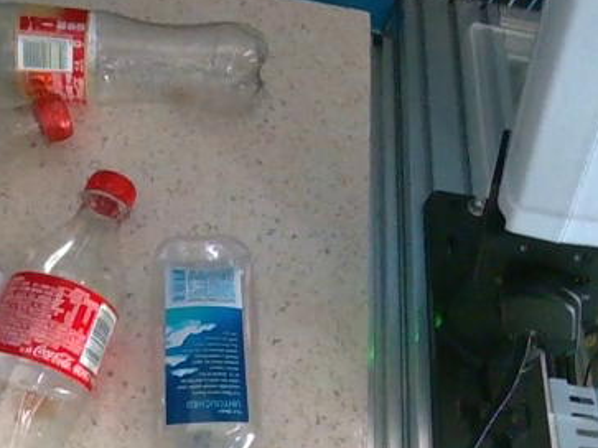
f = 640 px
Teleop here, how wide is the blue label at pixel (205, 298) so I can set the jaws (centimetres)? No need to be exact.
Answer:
~4 cm
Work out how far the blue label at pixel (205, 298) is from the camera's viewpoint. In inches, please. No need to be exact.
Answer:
~13 in
